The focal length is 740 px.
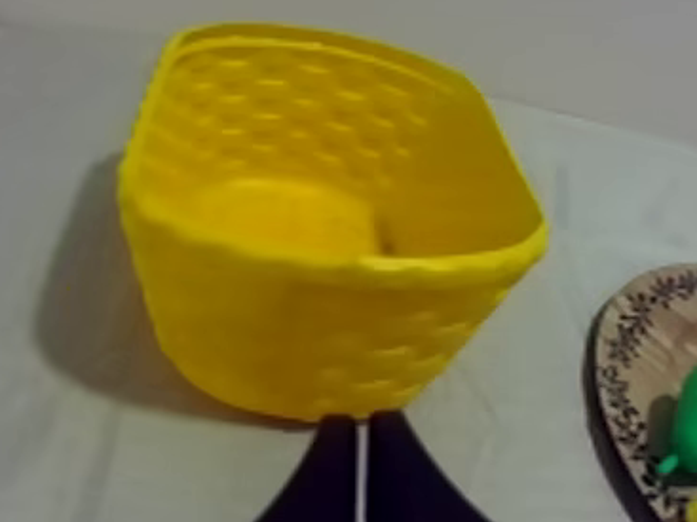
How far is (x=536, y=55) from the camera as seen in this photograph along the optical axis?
0.68 meters

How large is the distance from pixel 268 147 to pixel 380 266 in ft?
0.78

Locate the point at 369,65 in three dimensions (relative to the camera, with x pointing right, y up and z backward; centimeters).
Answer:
(1.3, 12.6, -46.1)

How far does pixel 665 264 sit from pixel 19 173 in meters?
0.48

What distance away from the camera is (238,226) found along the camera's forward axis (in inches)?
17.94

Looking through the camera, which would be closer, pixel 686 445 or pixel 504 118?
pixel 686 445

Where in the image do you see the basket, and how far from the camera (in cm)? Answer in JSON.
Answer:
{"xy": [323, 221], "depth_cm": 47.9}

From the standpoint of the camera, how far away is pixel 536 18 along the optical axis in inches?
25.91

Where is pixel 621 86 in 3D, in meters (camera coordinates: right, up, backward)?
(0.277, 0.179, -0.697)

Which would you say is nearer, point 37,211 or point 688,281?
point 37,211

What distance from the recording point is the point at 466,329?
0.32 meters

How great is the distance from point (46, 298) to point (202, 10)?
0.38m

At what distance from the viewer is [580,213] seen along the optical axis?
561 mm

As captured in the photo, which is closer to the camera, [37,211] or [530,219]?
[530,219]

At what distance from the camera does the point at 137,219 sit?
279mm

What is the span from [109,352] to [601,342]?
0.926ft

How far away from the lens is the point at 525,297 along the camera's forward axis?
46.5cm

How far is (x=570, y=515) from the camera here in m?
0.34
